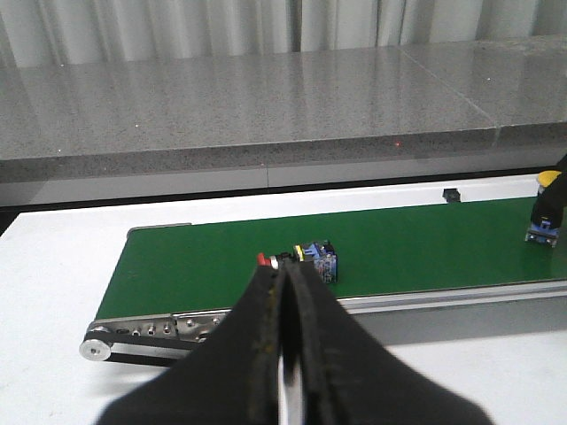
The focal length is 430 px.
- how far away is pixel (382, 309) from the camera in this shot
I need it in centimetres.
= 43.1
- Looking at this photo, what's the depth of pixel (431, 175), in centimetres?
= 74.3
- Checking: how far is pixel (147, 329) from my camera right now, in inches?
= 16.3
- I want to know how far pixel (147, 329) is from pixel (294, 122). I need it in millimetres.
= 450
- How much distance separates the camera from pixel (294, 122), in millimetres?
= 757
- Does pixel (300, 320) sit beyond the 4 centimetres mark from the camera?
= Yep.
